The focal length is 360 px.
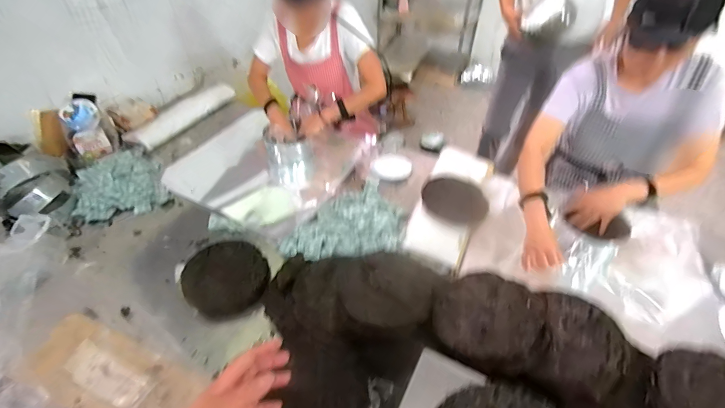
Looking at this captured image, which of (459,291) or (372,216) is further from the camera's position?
(372,216)

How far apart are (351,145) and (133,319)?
0.942 meters

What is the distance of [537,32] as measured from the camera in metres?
1.331

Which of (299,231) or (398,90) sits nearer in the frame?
(299,231)

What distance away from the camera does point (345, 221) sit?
103.2cm

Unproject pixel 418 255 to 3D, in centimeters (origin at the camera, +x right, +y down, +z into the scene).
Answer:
(15.8, 14.3, 100.1)

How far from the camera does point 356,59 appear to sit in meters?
1.271

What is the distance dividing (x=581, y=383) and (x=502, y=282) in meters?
0.214

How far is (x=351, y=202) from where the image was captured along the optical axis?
112.6 centimetres

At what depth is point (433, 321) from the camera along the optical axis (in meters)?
0.725

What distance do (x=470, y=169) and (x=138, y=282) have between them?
1.071 meters

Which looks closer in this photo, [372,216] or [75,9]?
[372,216]

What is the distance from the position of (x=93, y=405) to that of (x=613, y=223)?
1.352 meters

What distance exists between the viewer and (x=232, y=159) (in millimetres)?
1420

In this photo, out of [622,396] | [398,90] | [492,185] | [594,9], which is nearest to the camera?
[622,396]

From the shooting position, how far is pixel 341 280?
0.811 metres

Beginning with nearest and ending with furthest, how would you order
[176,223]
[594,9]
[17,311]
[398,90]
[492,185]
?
1. [17,311]
2. [176,223]
3. [492,185]
4. [594,9]
5. [398,90]

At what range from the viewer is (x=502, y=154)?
193.5cm

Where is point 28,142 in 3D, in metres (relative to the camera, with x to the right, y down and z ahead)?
(-1.183, -0.219, 1.261)

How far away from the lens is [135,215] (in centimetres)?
113.6

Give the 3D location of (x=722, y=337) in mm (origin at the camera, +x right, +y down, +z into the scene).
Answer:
(843, 314, 835)

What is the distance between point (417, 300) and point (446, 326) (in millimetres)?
79

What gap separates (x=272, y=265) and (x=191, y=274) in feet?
0.666
